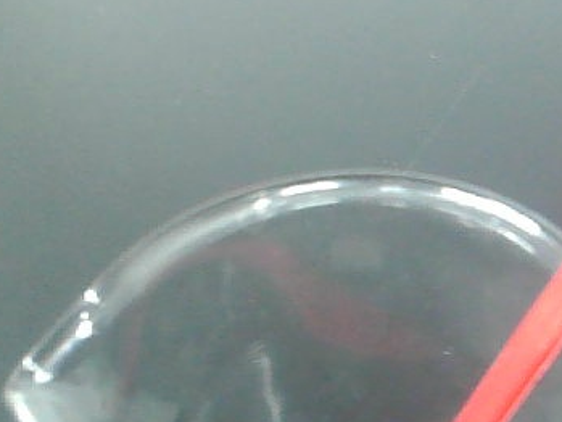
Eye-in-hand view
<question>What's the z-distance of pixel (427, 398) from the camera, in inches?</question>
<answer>It's about 5.0 inches away.</answer>
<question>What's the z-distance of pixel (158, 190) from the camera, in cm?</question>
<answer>25.7 centimeters, roughly.</answer>
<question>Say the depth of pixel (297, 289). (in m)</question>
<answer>0.119 meters from the camera.</answer>
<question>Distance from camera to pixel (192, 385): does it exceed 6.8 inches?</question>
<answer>No</answer>
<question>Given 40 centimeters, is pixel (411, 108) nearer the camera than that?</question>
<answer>Yes</answer>
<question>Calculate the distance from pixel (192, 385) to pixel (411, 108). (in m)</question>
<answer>roughly 0.191 meters</answer>
